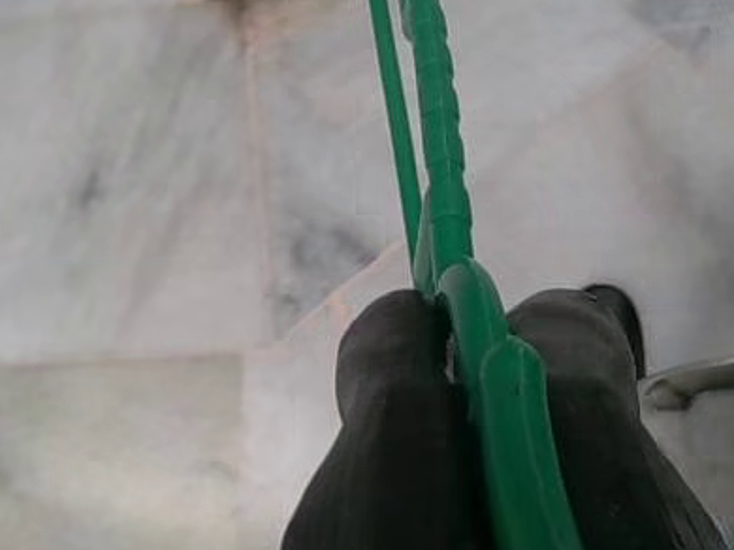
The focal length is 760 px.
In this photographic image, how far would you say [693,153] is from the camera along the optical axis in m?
0.61

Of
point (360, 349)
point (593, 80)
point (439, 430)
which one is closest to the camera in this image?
point (439, 430)

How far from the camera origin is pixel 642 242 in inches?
23.94

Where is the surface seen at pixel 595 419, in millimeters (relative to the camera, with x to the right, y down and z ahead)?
(22, 14, 71)

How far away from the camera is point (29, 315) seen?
70.0cm

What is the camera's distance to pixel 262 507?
66.4cm

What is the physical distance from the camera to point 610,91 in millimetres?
618

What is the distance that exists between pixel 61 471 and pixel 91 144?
296mm

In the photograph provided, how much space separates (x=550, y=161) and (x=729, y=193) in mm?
147

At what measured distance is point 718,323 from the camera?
0.60 metres

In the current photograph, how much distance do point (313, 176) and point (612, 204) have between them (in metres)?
0.25

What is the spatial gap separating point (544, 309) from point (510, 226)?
0.55 m

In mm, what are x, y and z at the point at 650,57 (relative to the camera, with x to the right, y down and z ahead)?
(233, -178, 615)

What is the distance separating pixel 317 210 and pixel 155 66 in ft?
0.64

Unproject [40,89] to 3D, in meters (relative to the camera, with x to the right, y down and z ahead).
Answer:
(-0.301, -0.170, 0.725)

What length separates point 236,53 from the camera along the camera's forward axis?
67.5 centimetres

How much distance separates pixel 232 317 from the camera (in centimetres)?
67.0

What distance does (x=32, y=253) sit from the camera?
70.3cm

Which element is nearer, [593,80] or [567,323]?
[567,323]

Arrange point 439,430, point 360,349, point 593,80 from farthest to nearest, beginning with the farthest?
point 593,80 → point 360,349 → point 439,430

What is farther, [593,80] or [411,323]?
[593,80]

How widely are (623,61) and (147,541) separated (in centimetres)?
58.4

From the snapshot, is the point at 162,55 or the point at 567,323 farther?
the point at 162,55
